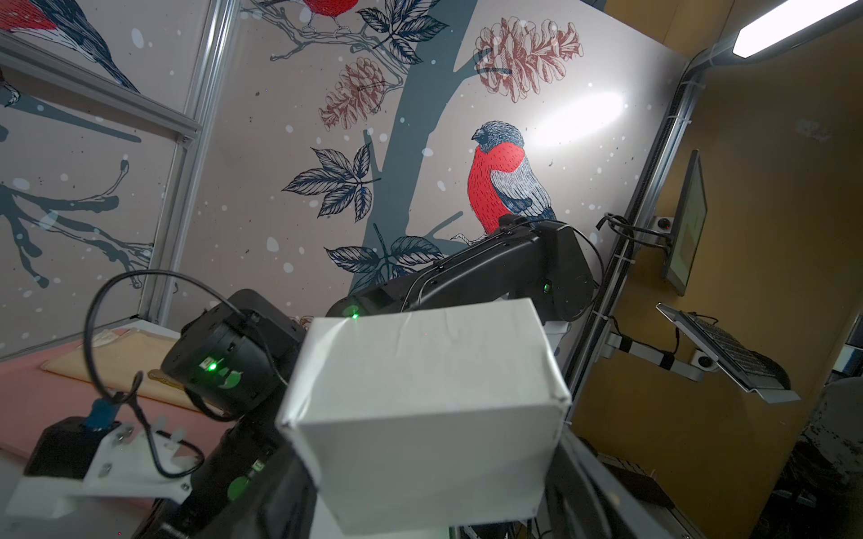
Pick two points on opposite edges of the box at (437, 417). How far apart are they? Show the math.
Real size ≈ 7.0 cm
Edge pixels: (282, 433), (569, 405)
Size in pixels = sqrt((569 - 282)^2 + (433 - 405)^2) = 288 px
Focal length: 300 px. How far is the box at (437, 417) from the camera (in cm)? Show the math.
Depth = focal length * real size / size in pixels = 300 * 7.0 / 288 = 7.3 cm
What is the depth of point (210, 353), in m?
0.196
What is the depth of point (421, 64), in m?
0.670
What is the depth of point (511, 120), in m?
0.690
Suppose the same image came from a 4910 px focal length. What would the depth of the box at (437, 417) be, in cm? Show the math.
Depth = focal length * real size / size in pixels = 4910 * 7.0 / 288 = 119.3 cm
